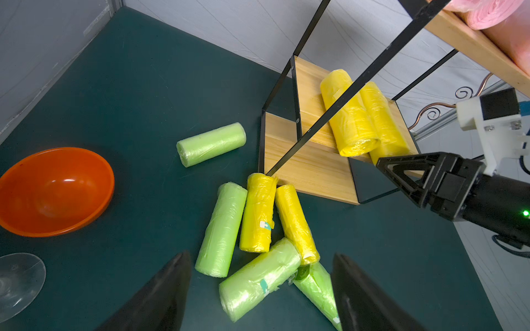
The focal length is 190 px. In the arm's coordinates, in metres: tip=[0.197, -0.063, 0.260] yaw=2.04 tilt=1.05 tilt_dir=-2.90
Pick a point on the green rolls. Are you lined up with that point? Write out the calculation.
Green rolls: at (222, 229)
Spot straight below the gripper: (206, 274)
Gap right in the picture ≈ 0.016 m
Gap up in the picture ≈ 0.060 m
Picture right, in the arm's axes = (cos(yaw), sin(yaw)) = (cos(2.04), sin(2.04)) = (-0.452, 0.892)
Picture up, in the arm's axes = (-sin(yaw), cos(yaw)) = (-0.892, -0.452)
Move = gap right * picture right + gap up * picture up = 0.016 * (-0.452, 0.892) + 0.060 * (-0.892, -0.452) = (-0.061, -0.013) m
New position = tip + move = (0.197, -0.063) + (-0.061, -0.013) = (0.136, -0.076) m
Length of the move = sqrt((-0.061)^2 + (-0.013)^2) = 0.062 m
Lined up (within 0.02 m)? 0.062 >= 0.02, so no
